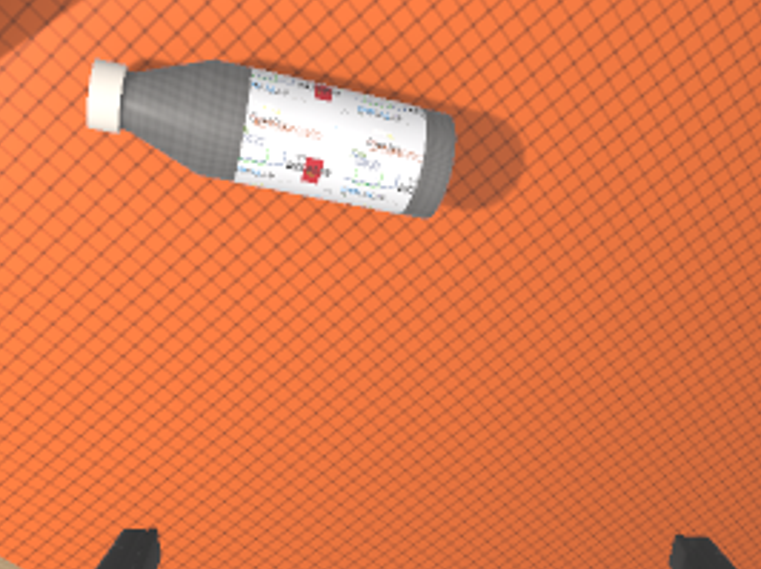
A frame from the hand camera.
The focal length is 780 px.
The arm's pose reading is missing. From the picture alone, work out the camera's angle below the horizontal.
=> Approx. 61 degrees.
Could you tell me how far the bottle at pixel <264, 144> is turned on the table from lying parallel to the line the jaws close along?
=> Approx. 14 degrees.
